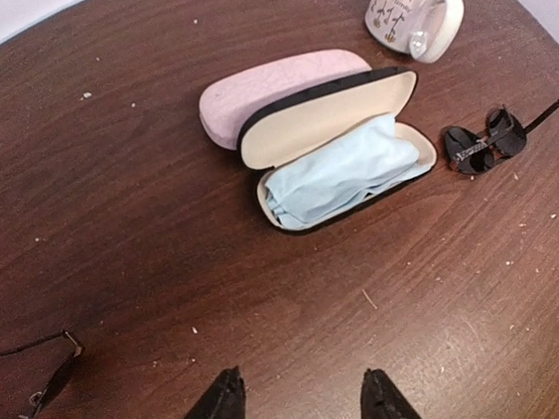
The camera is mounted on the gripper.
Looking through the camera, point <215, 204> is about 25 centimetres away.
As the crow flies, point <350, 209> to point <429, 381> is 15 centimetres.
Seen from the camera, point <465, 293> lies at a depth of 25 centimetres.
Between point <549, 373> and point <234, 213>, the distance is 34 centimetres.
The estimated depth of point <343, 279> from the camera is 24 centimetres.
